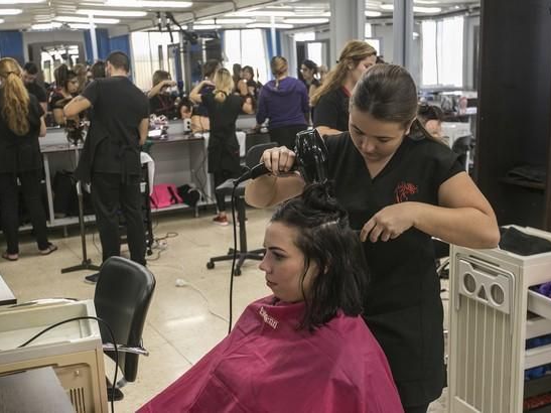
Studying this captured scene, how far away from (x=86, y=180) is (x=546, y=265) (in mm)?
2878

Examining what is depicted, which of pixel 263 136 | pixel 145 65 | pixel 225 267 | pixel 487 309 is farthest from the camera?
pixel 145 65

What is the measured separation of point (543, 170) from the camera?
2.41 m

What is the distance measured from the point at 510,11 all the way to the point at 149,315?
2.45 m

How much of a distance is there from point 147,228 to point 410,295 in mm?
3849

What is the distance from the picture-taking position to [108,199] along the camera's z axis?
4031 millimetres

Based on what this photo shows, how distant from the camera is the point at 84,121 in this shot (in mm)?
4657

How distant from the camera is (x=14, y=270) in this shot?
4.52 m

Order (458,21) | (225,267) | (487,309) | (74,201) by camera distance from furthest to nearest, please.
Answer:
(458,21), (74,201), (225,267), (487,309)

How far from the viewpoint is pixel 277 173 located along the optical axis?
1317mm

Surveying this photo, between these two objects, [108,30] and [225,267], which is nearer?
[225,267]

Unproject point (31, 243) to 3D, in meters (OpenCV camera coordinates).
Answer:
(-2.02, 0.30, 5.24)

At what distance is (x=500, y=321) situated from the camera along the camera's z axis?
6.76ft

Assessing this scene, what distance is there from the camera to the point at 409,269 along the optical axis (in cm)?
133

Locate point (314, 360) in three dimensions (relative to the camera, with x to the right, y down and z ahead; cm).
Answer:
(8, 31, 127)

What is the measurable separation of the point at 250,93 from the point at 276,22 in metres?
5.19

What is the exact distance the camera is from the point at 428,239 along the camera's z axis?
135 cm

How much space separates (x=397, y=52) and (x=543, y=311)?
2894 mm

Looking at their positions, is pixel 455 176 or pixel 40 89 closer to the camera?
pixel 455 176

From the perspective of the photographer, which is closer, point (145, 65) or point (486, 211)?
point (486, 211)

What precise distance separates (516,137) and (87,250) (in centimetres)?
353

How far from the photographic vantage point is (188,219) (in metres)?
5.98

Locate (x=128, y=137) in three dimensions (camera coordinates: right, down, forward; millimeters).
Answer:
(-919, -431, 3954)
